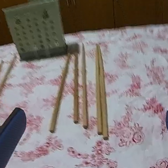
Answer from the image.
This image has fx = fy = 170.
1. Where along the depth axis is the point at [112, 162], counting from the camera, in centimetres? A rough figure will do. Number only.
20
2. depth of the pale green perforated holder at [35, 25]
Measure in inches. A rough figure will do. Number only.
15
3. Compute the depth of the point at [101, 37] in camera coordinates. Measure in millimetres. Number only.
479
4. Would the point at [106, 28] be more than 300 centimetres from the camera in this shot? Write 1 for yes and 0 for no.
0
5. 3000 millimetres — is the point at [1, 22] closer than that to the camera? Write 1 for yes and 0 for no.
1
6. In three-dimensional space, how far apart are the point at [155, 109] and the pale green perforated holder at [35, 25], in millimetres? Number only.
314
